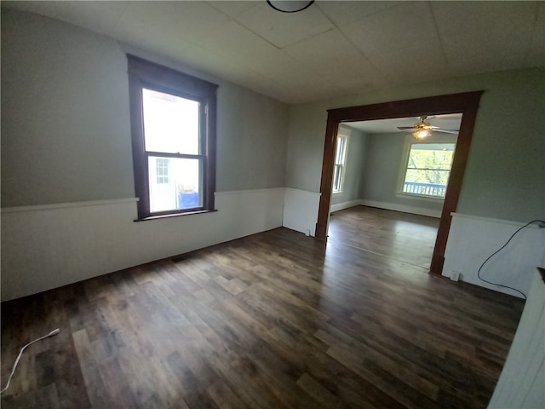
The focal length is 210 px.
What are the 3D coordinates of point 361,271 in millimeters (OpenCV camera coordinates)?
(1209, 908, 2918)

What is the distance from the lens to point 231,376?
4.64 ft

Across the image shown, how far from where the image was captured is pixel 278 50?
2.24 metres

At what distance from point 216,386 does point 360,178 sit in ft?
24.1

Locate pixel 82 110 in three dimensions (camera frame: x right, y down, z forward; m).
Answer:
(-1.88, -0.93, 2.12)

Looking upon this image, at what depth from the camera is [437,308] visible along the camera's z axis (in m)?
2.22

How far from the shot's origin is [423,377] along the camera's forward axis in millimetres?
1474

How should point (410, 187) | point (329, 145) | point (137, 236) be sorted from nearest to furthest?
point (137, 236)
point (329, 145)
point (410, 187)

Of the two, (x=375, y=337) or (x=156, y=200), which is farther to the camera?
(x=156, y=200)

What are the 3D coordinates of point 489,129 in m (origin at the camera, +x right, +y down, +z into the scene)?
(2.53, -0.88, 2.51)

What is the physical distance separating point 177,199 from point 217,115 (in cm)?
138

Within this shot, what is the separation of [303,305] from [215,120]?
273 cm

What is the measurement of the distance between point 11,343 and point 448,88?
488 centimetres

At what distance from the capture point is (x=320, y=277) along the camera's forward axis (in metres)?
2.71

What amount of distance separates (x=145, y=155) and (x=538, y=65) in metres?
4.35

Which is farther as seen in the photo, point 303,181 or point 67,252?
point 303,181

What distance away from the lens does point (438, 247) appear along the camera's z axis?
115 inches

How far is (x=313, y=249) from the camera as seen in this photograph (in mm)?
3598

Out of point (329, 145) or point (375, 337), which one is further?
point (329, 145)

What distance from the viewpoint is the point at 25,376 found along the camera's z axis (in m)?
1.34

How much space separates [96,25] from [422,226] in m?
6.69

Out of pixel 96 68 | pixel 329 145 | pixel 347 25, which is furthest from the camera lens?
pixel 329 145

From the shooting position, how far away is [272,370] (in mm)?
1470
